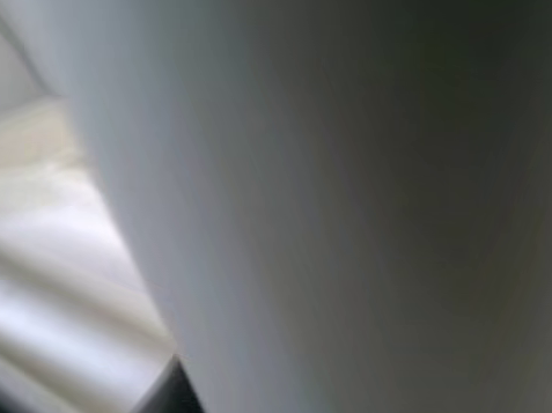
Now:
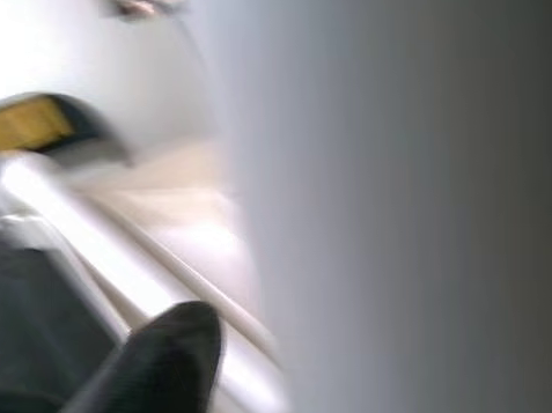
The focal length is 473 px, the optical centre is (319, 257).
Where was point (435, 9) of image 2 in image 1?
out of view
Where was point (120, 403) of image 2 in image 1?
on the gripper
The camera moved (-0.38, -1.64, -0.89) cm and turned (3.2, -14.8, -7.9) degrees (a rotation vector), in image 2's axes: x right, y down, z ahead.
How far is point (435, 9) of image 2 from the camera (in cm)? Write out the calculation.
Match in image 1: out of view, so can't triangulate
Depth ≈ 8.4 cm
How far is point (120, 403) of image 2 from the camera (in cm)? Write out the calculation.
Match in image 1: it moves with the camera, so can't triangulate
Depth ≈ 6.3 cm
